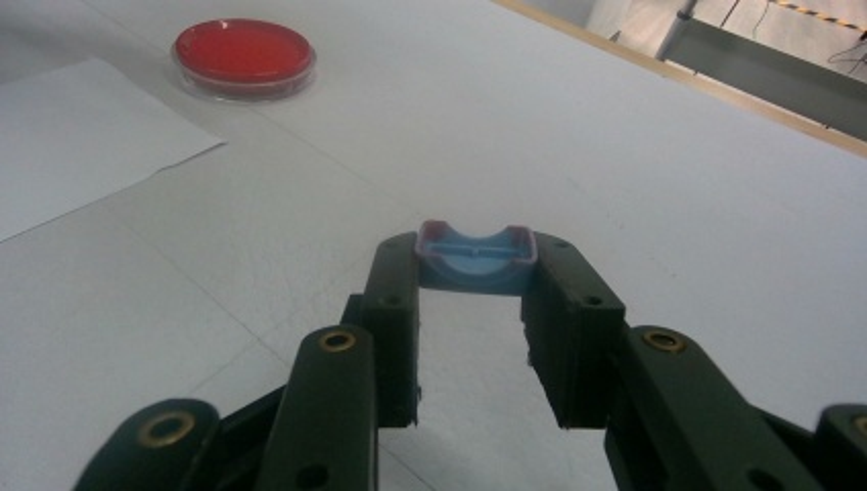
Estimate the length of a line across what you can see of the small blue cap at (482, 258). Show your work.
True size ~ 2.2 cm
Edges: (417, 255), (533, 261)
Apparent size = sqrt((533 - 417)**2 + (261 - 255)**2) = 116 px
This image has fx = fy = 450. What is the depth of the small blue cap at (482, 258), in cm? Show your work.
Distance from the camera = focal length * true size / apparent size = 450 * 2.2 / 116 = 8.5 cm
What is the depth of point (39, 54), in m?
0.24
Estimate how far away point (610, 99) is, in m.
0.33
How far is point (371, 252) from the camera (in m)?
0.19
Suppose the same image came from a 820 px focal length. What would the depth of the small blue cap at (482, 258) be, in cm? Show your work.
Distance from the camera = focal length * true size / apparent size = 820 * 2.2 / 116 = 15.6 cm
